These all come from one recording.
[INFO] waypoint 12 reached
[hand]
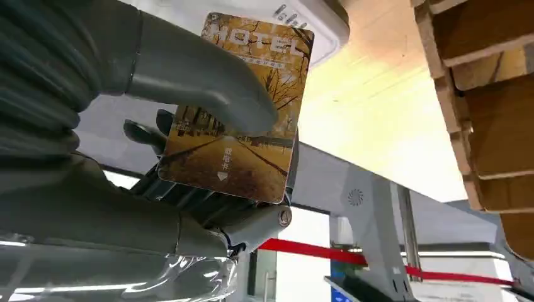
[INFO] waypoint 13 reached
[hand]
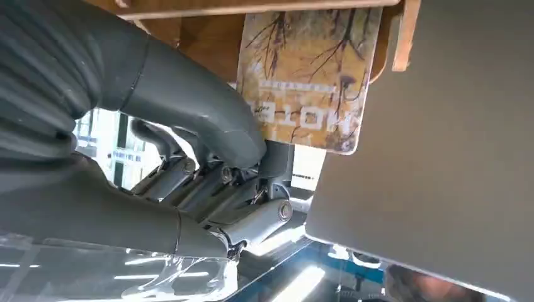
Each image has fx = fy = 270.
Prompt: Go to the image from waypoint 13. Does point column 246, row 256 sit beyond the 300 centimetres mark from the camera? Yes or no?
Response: yes

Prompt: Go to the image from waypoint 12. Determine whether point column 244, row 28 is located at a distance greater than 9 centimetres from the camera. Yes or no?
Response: yes

